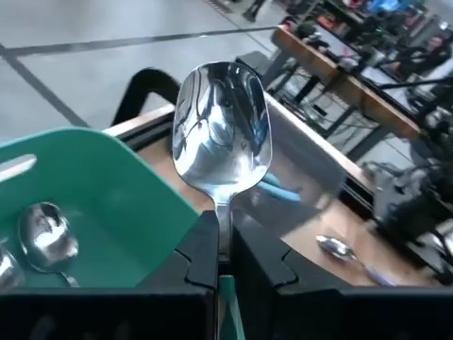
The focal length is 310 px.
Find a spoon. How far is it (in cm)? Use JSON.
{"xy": [47, 240], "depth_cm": 20.9}
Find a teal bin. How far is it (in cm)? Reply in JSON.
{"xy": [76, 170], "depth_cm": 22.8}
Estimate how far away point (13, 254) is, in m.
0.21
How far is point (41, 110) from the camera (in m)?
1.49
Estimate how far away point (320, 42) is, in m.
1.43
